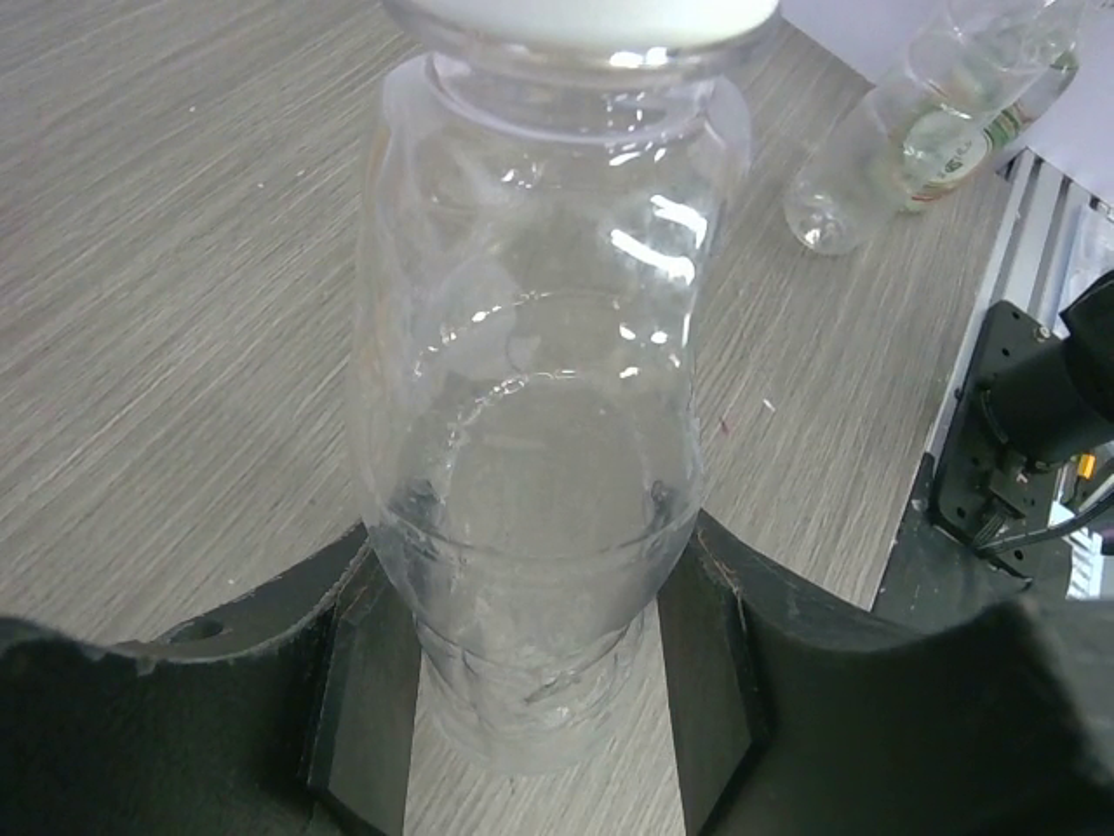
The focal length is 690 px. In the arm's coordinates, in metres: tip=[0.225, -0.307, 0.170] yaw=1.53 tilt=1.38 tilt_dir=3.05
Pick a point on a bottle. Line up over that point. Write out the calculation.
Bottle: pixel (980, 53)
Spot straight below the gripper: (444, 637)
Gap right in the picture ≈ 0.226 m
Gap up in the picture ≈ 0.265 m
Picture right, in the arm's axes = (cos(yaw), sin(yaw)) = (cos(1.53), sin(1.53)) = (0.041, 0.999)
Picture up, in the arm's axes = (-sin(yaw), cos(yaw)) = (-0.999, 0.041)
Move = gap right × picture right + gap up × picture up = 0.226 × (0.041, 0.999) + 0.265 × (-0.999, 0.041) = (-0.255, 0.237) m
Goal = tip + move = (0.225, -0.307) + (-0.255, 0.237) = (-0.030, -0.070) m
Length of the move = √((-0.255)² + 0.237²) = 0.348 m
Lined up already (within 0.02 m)? 0.348 ≥ 0.02, so no
